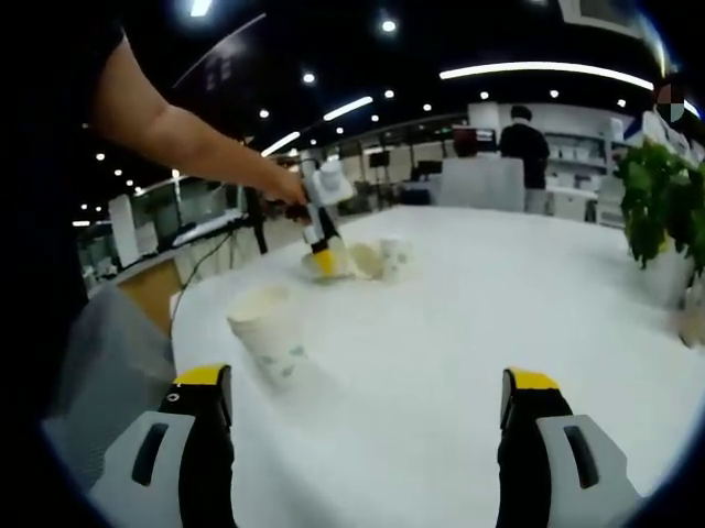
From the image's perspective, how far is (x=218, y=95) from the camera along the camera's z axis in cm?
229.6

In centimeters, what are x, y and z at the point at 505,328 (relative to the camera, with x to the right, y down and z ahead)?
(18.3, 7.9, 25.5)

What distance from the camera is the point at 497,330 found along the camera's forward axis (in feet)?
0.838

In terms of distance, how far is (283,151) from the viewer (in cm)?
535.7

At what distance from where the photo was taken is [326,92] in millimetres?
3381

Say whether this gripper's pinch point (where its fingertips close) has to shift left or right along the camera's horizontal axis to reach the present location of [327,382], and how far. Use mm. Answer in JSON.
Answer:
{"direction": "left", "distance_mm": 49}

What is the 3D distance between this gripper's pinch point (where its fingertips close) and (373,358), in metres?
0.137

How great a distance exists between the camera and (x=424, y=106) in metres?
4.312

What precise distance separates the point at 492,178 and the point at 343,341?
1048mm

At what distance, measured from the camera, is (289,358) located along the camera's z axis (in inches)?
8.27

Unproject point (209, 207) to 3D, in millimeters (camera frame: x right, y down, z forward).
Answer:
(-4154, -1621, 5178)

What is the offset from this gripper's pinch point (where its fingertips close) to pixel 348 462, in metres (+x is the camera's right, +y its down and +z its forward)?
(-0.023, 0.101, 0.009)

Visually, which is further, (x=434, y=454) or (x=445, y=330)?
(x=445, y=330)

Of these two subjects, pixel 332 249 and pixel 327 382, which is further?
pixel 332 249

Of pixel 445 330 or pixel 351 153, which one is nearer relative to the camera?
pixel 445 330

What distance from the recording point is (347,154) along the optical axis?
17.824 ft

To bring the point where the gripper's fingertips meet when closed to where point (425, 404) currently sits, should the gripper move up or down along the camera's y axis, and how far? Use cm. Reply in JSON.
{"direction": "down", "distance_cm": 7.2}

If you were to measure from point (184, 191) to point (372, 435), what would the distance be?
22.458ft

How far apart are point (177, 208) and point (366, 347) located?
22.216ft

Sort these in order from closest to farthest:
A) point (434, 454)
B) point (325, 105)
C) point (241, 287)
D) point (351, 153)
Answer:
point (434, 454)
point (241, 287)
point (325, 105)
point (351, 153)

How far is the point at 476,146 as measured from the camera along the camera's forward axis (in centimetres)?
244.4

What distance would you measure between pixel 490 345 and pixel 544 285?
20.2 centimetres

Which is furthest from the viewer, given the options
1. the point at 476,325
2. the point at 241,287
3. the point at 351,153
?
the point at 351,153

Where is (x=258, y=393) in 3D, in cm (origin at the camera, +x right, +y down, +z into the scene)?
(-11.7, 14.1, 21.3)

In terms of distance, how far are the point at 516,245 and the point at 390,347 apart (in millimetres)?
464

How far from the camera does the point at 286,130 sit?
15.472ft

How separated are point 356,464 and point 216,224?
2.513ft
